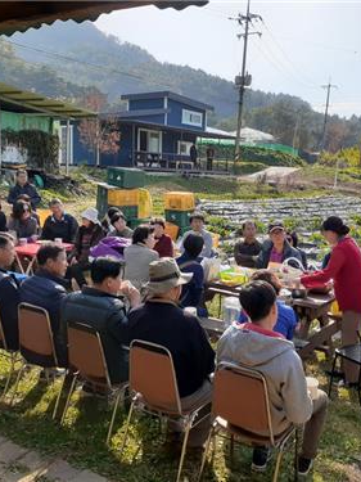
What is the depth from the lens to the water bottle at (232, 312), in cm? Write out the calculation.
Edges: (227, 296), (226, 327)
True size across the view ~ 28.5 cm
Size in the image = sqrt((227 - 226)**2 + (327 - 296)**2) = 31 px
Focal length ~ 480 px
Depth = focal length * true size / size in the image = 480 * 28.5 / 31 = 441.3 cm
